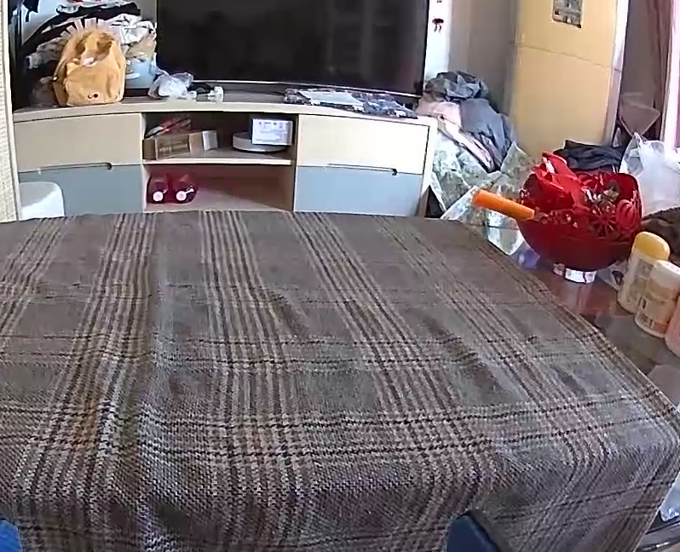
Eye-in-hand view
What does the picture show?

A living room seen over a table covered with a plaid cloth, with a low TV cabinet behind it and a red bowl and some bottles to the right.

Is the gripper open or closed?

It looks open.

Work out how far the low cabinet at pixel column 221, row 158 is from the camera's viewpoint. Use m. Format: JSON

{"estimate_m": 1.733}

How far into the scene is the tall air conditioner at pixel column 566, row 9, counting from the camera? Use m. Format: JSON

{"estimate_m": 1.803}

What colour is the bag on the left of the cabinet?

Yellowish tan.

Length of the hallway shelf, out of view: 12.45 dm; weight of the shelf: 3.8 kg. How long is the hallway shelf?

The hallway shelf is 12.45 dm long.

